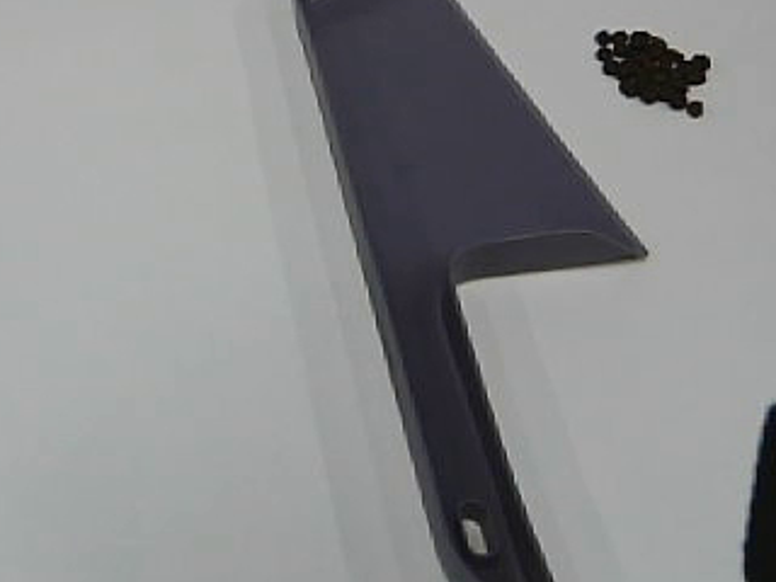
right of the claw: the dustpan at 454,170? Write 1 for yes and 0 for no.
1

Can you tell how far the dustpan at 454,170 is from the camera? (in millimeters)
about 495mm

